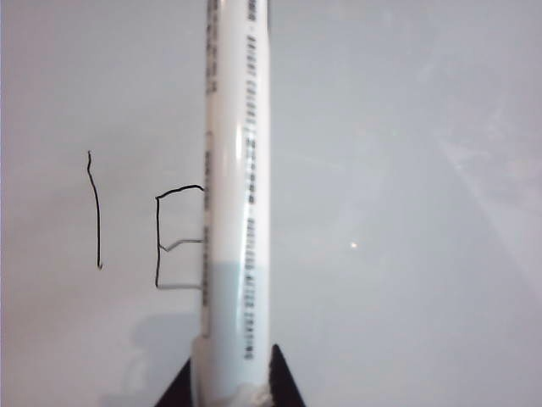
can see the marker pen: Yep
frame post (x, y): Not in this picture
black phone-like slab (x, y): No black phone-like slab in view
